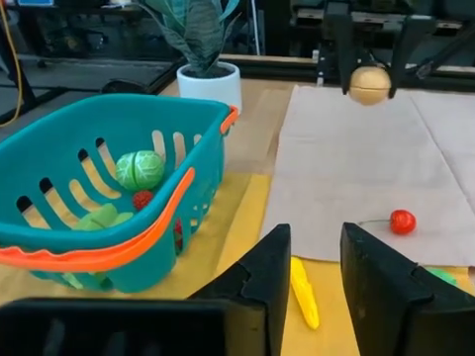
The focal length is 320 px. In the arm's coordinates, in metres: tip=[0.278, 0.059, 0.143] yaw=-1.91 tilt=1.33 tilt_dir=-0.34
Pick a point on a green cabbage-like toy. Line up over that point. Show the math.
Green cabbage-like toy: at (140, 168)
Going straight down, the gripper lands: below the picture
Error right in the picture ≈ -0.167 m
Error up in the picture ≈ 0.214 m
Picture right, in the arm's axes = (cos(yaw), sin(yaw)) = (cos(-1.91), sin(-1.91)) = (-0.333, -0.943)
Picture up, in the arm's axes = (-sin(yaw), cos(yaw)) = (0.943, -0.333)
Move = error right * picture right + error up * picture up = -0.167 * (-0.333, -0.943) + 0.214 * (0.943, -0.333) = (0.257, 0.086) m
Goal = tip + move = (0.278, 0.059) + (0.257, 0.086) = (0.535, 0.145) m
Distance to move = sqrt(0.257^2 + 0.086^2) = 0.271 m
Lined up to begin with (within 0.02 m)? 0.271 >= 0.02, so no
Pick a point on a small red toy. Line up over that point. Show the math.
Small red toy: at (402, 218)
Going straight down, the gripper lands: below the picture
Error right in the picture ≈ 0.106 m
Error up in the picture ≈ 0.162 m
Picture right, in the arm's axes = (cos(yaw), sin(yaw)) = (cos(-1.91), sin(-1.91)) = (-0.333, -0.943)
Picture up, in the arm's axes = (-sin(yaw), cos(yaw)) = (0.943, -0.333)
Move = error right * picture right + error up * picture up = 0.106 * (-0.333, -0.943) + 0.162 * (0.943, -0.333) = (0.117, -0.154) m
Goal = tip + move = (0.278, 0.059) + (0.117, -0.154) = (0.395, -0.095) m
Distance to move = sqrt(0.117^2 + (-0.154)^2) = 0.193 m
Lined up to begin with (within 0.02 m)? 0.193 >= 0.02, so no
